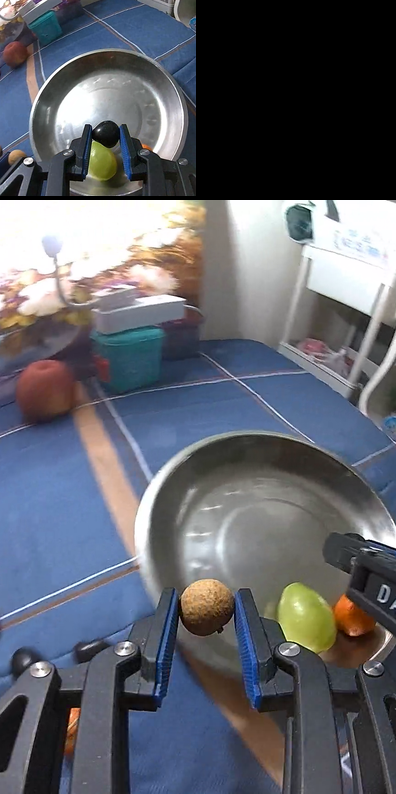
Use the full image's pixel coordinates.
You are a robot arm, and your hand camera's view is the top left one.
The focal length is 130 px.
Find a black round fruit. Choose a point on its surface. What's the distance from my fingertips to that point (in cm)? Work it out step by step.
Where the fingertips would meet: pixel (105, 130), depth ≈ 12.9 cm
Black round fruit: pixel (106, 133), depth ≈ 10.9 cm
Ahead = object depth - fingertip depth = 10.9 - 12.9 = -2.0 cm
Right of the fingertips ≈ 0.1 cm
Down from the fingertips ≈ -0.3 cm
Distance = sqrt(ahead^2 + right^2 + down^2) = sqrt((-2.0)^2 + 0.1^2 + (-0.3)^2) = 2.0 cm
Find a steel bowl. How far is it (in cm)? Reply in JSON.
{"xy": [83, 81], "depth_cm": 23.3}
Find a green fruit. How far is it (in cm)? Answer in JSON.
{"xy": [101, 163], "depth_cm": 13.3}
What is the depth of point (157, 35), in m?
0.263
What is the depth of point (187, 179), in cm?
4.9
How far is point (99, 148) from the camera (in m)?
0.147
